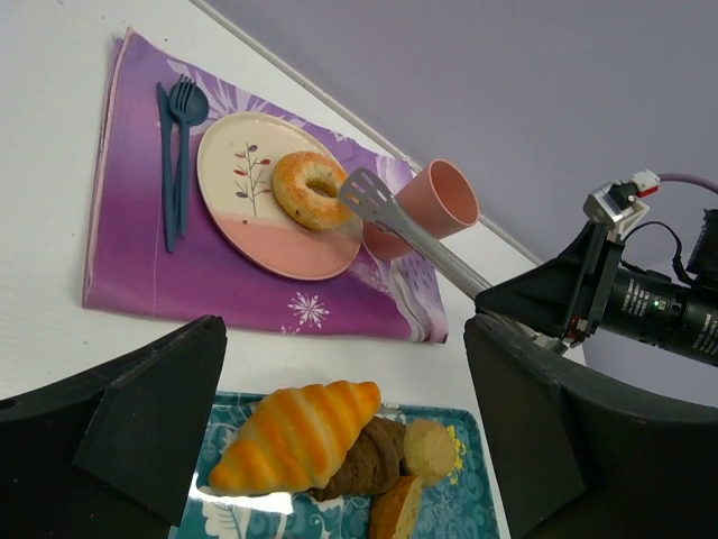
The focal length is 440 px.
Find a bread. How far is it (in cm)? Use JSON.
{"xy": [395, 510], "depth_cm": 37.8}
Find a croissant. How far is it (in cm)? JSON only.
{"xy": [293, 444], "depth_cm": 31.9}
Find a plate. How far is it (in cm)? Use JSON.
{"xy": [240, 151], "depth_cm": 47.0}
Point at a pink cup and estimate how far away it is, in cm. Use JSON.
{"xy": [430, 191], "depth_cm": 46.8}
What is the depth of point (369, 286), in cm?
52.3
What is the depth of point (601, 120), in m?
0.661
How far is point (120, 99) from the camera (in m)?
0.400
